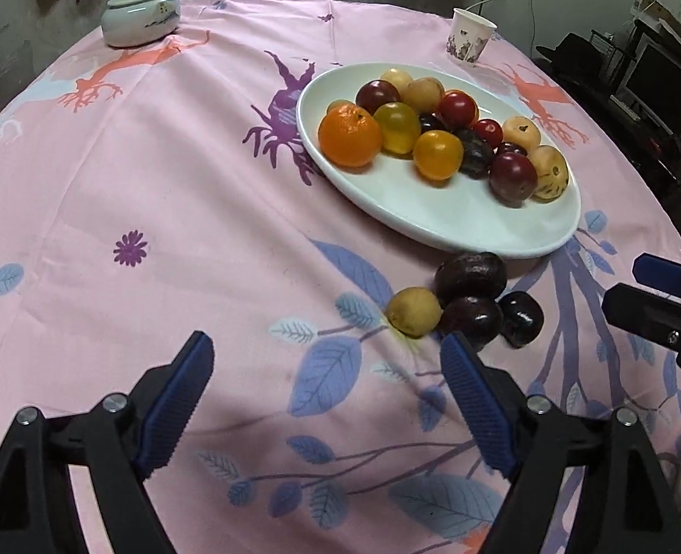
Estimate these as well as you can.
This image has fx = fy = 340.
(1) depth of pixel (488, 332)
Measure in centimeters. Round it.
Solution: approx. 17 centimeters
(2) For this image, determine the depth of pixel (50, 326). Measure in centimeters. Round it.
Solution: approx. 15 centimeters
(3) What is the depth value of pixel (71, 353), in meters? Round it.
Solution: approx. 0.14 meters
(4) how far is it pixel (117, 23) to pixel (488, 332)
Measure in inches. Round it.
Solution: approx. 23 inches
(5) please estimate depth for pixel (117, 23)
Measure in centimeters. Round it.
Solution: approx. 32 centimeters
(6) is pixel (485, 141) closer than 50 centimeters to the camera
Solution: yes
